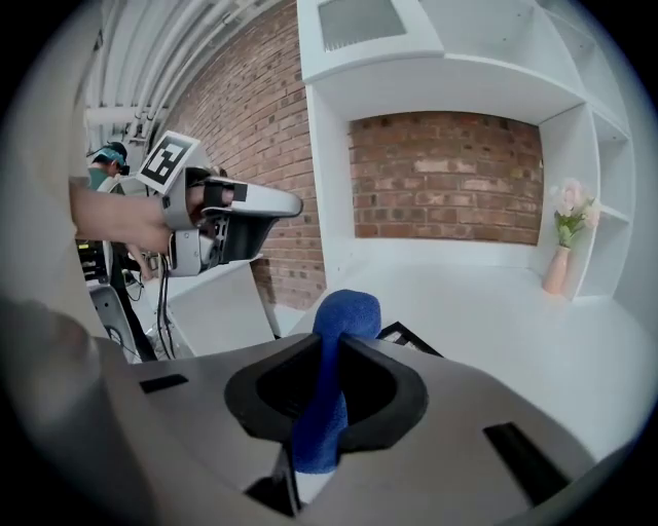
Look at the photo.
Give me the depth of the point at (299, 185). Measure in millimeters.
676 millimeters
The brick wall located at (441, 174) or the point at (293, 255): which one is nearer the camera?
the brick wall located at (441, 174)
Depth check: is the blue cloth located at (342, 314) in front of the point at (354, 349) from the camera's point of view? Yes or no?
no
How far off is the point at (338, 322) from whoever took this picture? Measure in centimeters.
10.2 centimeters
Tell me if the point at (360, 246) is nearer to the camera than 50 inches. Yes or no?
yes
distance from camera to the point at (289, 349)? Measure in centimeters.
7.5 centimeters
